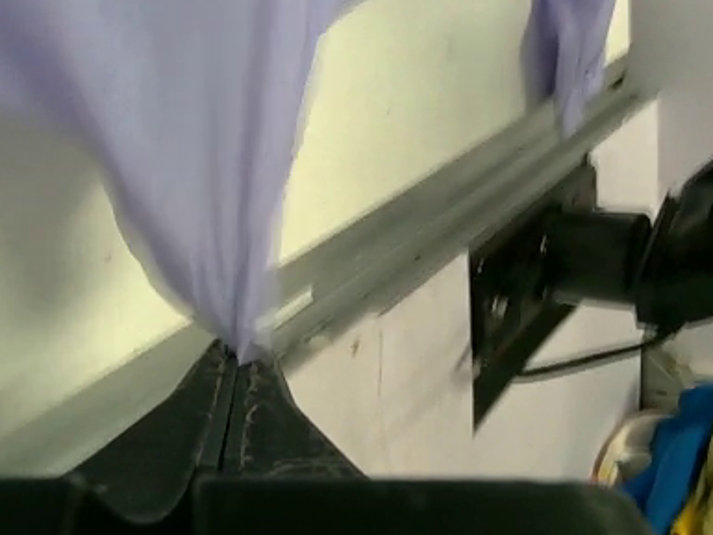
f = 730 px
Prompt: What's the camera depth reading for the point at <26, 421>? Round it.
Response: The image puts the point at <26, 421> at a depth of 20 centimeters.

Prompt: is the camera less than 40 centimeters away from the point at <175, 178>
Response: yes

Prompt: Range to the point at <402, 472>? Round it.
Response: Looking through the camera, the point at <402, 472> is about 39 centimeters away.

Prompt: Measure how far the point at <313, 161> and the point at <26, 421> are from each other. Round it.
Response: Going straight from the point at <313, 161> to the point at <26, 421> covers 15 centimeters.

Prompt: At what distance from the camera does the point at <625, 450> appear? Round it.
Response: In this image, the depth of the point at <625, 450> is roughly 71 centimeters.

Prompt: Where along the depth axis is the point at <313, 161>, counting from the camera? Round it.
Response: In this image, the depth of the point at <313, 161> is roughly 30 centimeters.

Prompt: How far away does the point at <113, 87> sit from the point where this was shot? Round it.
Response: The point at <113, 87> lies at roughly 18 centimeters from the camera.

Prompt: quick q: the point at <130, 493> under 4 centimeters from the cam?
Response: no

